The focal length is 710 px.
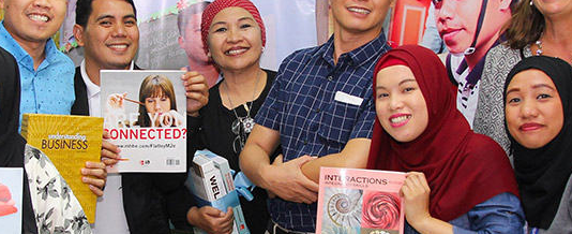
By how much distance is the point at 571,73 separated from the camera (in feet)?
7.78

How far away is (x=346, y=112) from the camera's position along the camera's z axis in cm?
280

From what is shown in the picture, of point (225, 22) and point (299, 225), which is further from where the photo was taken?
point (225, 22)

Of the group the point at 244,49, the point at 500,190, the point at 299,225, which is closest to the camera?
the point at 500,190

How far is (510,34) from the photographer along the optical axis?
320cm

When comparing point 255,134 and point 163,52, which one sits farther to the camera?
point 163,52

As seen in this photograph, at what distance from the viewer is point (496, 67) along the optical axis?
311cm

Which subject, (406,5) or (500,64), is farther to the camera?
(406,5)

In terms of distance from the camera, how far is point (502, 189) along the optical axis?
7.41 feet

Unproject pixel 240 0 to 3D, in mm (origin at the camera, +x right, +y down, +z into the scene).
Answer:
(-227, -569, 3513)

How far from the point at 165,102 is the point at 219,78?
0.82 m

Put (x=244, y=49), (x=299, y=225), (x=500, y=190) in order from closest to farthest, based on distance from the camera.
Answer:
(x=500, y=190) < (x=299, y=225) < (x=244, y=49)

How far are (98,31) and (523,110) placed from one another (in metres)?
1.91

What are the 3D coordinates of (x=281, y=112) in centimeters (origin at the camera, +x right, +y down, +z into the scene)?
(-2, -2, 301)

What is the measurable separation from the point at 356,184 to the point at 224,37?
136cm

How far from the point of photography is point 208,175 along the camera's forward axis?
3.06m

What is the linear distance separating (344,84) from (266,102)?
40 cm

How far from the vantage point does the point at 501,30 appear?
3585 millimetres

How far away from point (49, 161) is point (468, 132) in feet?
4.74

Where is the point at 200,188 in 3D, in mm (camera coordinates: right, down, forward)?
(-381, 318, 3127)

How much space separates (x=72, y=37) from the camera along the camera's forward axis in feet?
12.7

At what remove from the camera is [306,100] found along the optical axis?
9.57ft

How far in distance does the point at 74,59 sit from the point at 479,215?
2.54 metres
